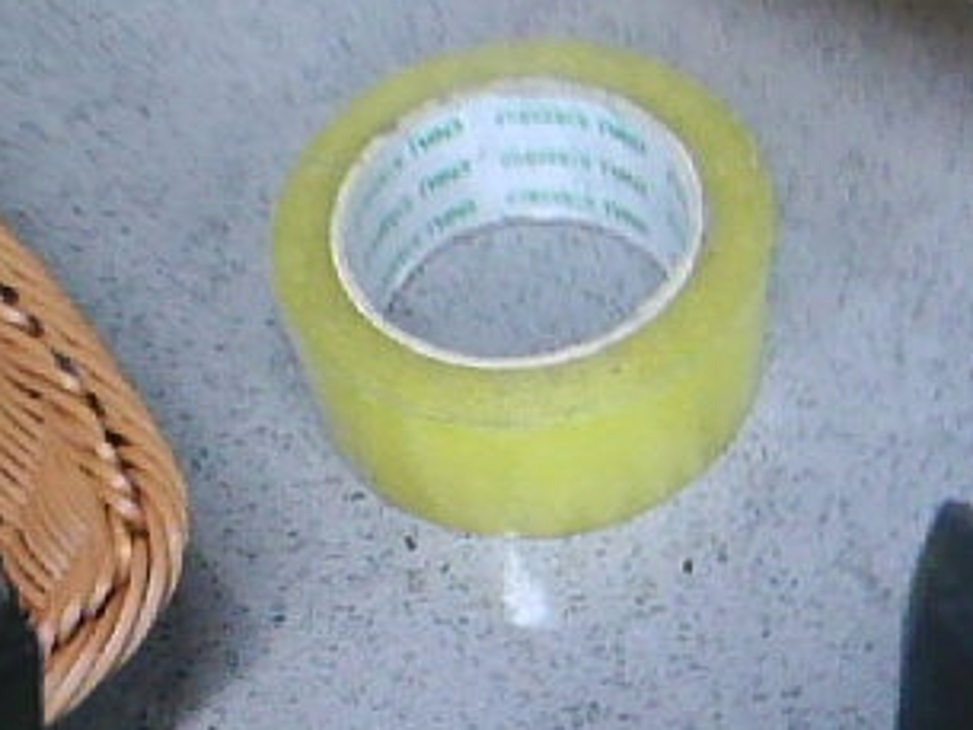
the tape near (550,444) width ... 10.3 cm.
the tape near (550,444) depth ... 31.7 cm.
